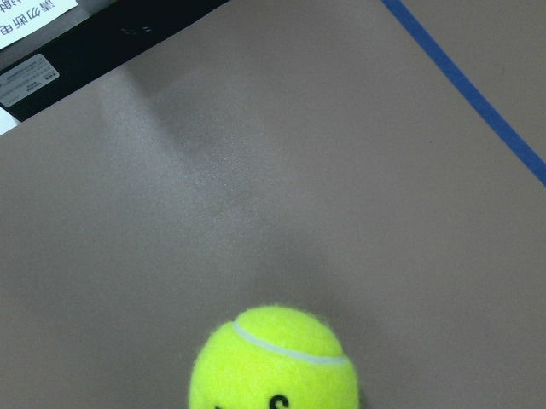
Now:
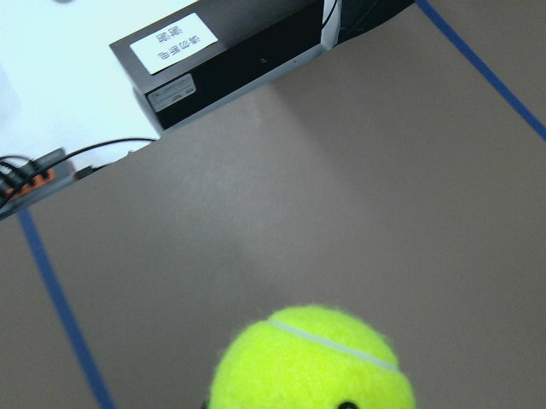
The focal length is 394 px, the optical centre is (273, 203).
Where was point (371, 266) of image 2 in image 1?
hidden
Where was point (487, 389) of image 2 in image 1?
out of view
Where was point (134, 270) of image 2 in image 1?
out of view
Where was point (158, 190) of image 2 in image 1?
out of view
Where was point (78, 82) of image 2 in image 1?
out of view
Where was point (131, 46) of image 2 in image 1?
out of view
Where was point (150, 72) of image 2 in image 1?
out of view
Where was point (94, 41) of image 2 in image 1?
out of view
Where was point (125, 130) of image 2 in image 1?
out of view
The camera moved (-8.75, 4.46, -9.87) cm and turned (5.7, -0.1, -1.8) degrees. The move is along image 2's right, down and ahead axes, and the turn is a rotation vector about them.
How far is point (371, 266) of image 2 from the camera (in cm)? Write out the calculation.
Match in image 1: hidden, so can't triangulate
Depth by eye ~ 29.3 cm
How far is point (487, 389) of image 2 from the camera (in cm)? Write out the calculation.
Match in image 1: out of view, so can't triangulate
Depth by eye ~ 26.4 cm
